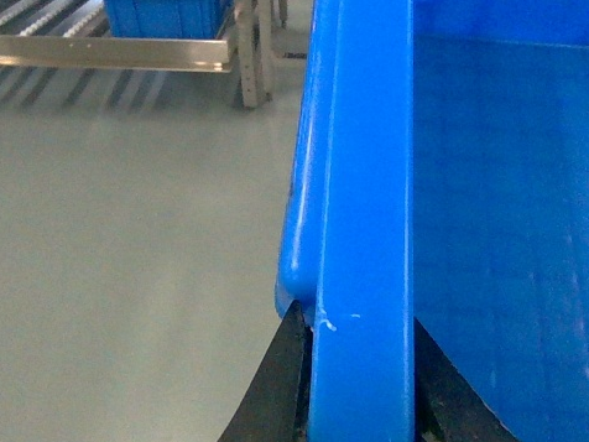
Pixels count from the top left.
the camera and the surface at <498, 192> less than 60 centimetres apart? (yes/no)
Yes

Is it the surface at <249, 104> or the surface at <473, 355> that's closer to the camera?
The surface at <473, 355>

For this image, determine the depth of the surface at <240, 51>.
Roughly 159.7 centimetres

i need the depth for the surface at <308, 237>
Roughly 8.6 centimetres

